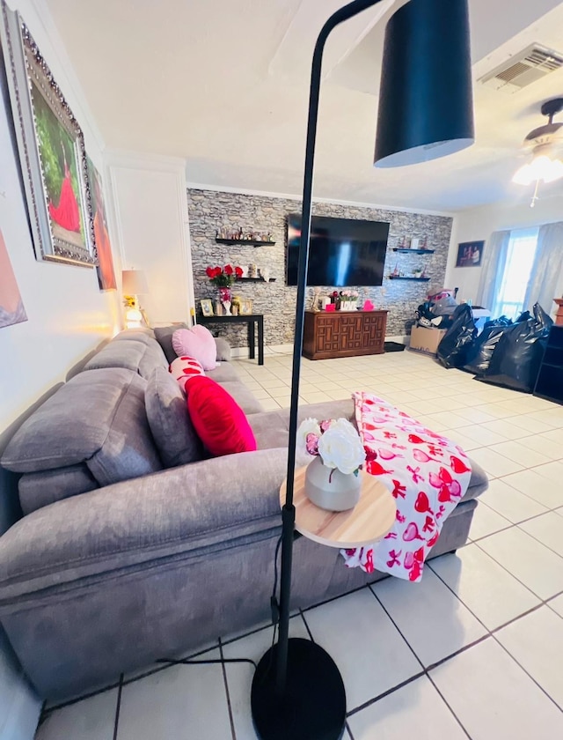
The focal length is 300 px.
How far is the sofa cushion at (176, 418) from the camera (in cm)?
99.4
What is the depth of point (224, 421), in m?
1.034
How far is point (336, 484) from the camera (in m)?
0.729
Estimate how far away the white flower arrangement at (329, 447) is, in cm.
69.8
